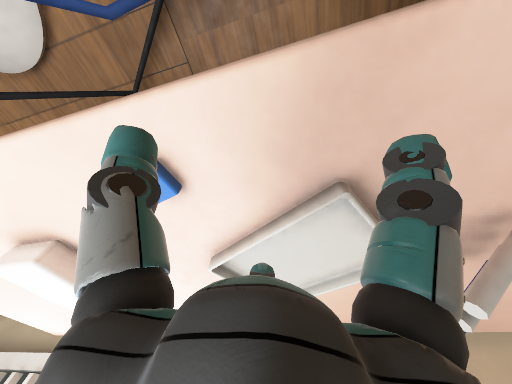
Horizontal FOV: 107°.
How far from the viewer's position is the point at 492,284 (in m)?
0.210

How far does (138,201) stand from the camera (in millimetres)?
68

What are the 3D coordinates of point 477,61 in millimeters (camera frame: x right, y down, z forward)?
(201, -119, 174)

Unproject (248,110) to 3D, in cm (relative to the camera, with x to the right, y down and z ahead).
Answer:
(-0.8, -9.1, 21.3)

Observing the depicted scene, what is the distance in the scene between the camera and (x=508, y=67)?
17.5 centimetres

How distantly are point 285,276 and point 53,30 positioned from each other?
1409 millimetres

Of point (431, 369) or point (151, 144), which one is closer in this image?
point (431, 369)

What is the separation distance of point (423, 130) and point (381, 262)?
0.235m

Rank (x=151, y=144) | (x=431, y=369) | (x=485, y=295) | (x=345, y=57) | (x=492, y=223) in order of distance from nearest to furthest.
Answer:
(x=431, y=369) < (x=151, y=144) < (x=345, y=57) < (x=485, y=295) < (x=492, y=223)

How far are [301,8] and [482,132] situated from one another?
0.873 meters

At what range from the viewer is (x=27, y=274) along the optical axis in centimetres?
37.0

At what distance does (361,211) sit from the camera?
25.5 centimetres

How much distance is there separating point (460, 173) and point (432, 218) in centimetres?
28.0

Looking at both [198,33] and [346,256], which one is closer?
[346,256]

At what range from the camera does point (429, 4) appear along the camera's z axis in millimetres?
157

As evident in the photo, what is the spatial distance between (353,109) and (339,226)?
0.593 feet

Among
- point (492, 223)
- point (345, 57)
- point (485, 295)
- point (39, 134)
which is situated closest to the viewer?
point (345, 57)

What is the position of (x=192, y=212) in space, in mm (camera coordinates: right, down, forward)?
(-106, 34, 320)

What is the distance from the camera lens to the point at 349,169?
0.251 meters

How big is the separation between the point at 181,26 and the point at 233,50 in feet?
0.771

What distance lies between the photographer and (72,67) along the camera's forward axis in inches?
37.37

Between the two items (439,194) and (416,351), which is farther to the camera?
(439,194)

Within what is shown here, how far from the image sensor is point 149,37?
2.658 ft
